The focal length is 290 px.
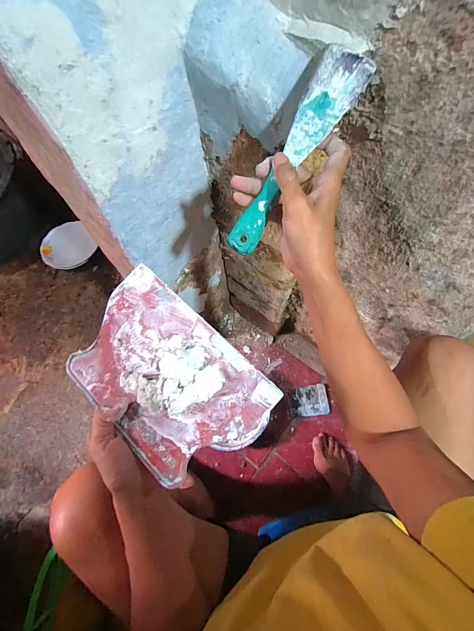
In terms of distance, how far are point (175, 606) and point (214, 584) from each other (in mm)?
81

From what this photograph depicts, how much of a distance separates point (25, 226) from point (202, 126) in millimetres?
997

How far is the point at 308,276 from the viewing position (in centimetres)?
28.2

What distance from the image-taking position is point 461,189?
29.5 cm

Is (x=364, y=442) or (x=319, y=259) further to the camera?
(x=364, y=442)

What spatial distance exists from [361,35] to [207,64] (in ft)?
0.501

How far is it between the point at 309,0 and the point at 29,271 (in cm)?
114.4

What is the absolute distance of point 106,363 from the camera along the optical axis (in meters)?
0.312

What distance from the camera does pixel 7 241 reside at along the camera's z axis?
3.363ft

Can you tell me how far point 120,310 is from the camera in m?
0.324

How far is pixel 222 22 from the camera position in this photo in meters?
0.293

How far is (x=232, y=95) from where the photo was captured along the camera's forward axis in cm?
32.4

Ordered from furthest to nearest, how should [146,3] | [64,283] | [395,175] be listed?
[64,283]
[395,175]
[146,3]

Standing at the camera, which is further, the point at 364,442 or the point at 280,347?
the point at 280,347

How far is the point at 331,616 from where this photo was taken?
0.783ft

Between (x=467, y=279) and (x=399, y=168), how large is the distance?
0.549ft

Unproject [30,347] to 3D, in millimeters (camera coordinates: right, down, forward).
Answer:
(-637, 100, 903)

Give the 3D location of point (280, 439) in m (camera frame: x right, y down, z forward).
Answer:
(0.113, 0.324, 0.758)

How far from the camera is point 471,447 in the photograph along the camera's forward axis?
38.8 centimetres

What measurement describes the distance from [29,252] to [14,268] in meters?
0.077

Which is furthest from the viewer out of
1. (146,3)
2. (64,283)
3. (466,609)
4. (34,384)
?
(64,283)

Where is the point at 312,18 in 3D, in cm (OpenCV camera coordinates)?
(7.0, -27.6, 27.4)
